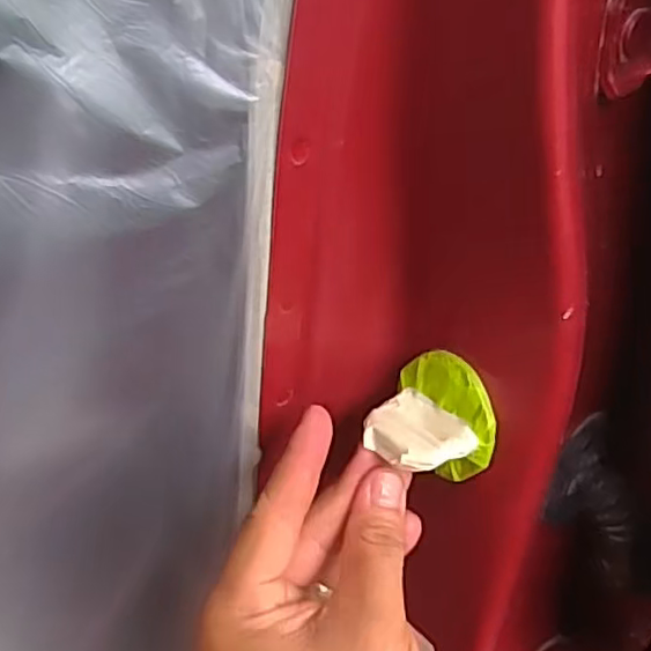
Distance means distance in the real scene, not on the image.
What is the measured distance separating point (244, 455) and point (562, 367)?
0.140m

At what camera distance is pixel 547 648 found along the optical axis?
1.403 feet

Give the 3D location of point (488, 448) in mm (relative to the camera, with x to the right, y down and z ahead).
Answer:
(64, 48, 288)

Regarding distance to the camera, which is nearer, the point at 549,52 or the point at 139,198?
the point at 549,52

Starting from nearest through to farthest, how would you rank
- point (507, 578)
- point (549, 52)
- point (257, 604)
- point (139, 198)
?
point (549, 52) → point (139, 198) → point (257, 604) → point (507, 578)

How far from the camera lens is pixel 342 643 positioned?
9.75 inches

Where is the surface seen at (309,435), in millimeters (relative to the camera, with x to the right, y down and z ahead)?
(-7, 43, 283)

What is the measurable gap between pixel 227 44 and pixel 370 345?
0.462 feet

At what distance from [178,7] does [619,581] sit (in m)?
0.318

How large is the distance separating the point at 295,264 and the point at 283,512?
94 millimetres

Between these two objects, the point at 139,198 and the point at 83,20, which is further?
the point at 139,198

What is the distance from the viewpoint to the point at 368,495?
0.284m

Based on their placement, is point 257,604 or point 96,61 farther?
point 257,604

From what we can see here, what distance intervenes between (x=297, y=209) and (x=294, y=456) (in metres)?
0.095

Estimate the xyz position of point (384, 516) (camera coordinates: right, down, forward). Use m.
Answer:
(0.023, 0.074, 0.281)

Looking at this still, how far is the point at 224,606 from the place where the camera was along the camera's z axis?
259 mm

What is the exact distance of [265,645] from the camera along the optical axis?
25.2 centimetres

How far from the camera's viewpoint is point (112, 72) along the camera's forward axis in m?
0.219

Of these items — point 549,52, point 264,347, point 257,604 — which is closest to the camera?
point 549,52

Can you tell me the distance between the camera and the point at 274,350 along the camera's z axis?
0.292 meters

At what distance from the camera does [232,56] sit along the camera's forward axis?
23.0cm

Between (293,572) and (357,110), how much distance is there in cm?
17.5

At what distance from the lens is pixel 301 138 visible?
0.814 feet
